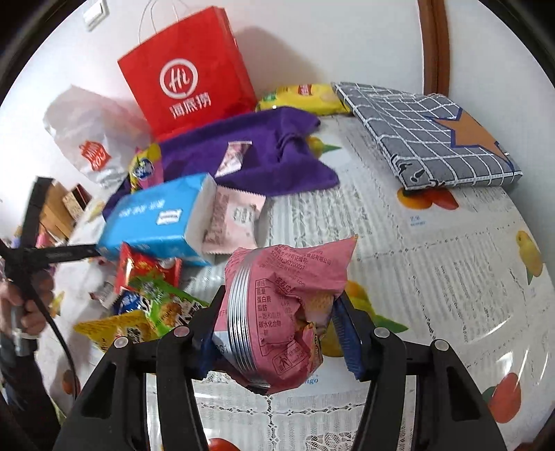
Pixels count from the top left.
Compare the depth of the tissue pack at pixel (x=156, y=215) and the grey checked folded cloth at pixel (x=434, y=135). Which is farther?
The grey checked folded cloth.

In this picture, how far from the camera is the yellow chip bag at pixel (x=305, y=97)? Use centimeters.
35.3 cm.

What's the spatial distance between the tissue pack at pixel (x=156, y=215) and the crumpled pink snack bag at pixel (x=281, y=305)? Use centimeters.
16.2 cm.

Can you tell if the crumpled pink snack bag at pixel (x=281, y=305) is more than 3.7 cm away from the camera? Return a boolean.
True

Please tell me the depth of the spot at (x=181, y=68) as seen from the camera. Use centimeters.
26.7 cm.

